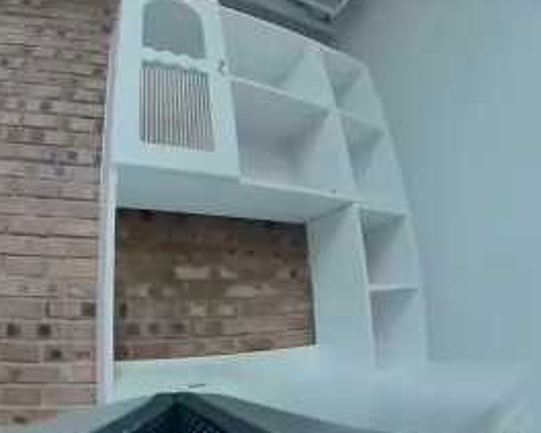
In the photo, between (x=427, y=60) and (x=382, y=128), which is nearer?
(x=382, y=128)

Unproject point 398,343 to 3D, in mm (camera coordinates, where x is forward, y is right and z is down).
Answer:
(1126, 495, 453)

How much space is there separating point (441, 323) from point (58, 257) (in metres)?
1.494

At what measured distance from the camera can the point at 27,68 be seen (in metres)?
0.808

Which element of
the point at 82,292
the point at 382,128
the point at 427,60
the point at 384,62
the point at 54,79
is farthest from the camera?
the point at 384,62

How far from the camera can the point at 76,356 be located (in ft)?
2.167

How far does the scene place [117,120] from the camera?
1.974ft

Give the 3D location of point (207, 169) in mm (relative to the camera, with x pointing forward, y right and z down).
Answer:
(693, -137, -109)

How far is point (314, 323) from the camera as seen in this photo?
115.5cm

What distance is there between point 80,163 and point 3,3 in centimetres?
85.7

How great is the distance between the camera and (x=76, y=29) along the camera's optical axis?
38.00 inches

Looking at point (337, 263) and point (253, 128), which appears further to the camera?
point (253, 128)

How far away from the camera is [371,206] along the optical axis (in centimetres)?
103.2

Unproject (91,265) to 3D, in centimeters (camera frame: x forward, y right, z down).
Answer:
(75.8, -49.8, 13.7)

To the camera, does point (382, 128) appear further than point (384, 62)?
No

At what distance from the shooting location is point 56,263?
0.701 m

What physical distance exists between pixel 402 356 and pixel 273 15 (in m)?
1.819

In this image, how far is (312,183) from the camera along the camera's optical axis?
113.9 centimetres

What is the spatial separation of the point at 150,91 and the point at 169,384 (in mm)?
689

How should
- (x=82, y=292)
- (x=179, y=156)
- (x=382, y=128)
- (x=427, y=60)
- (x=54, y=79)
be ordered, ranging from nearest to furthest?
(x=179, y=156) → (x=82, y=292) → (x=54, y=79) → (x=382, y=128) → (x=427, y=60)

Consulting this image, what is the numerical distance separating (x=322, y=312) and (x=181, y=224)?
0.558 meters

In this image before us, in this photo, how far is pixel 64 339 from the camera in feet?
2.147

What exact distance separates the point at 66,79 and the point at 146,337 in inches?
36.70
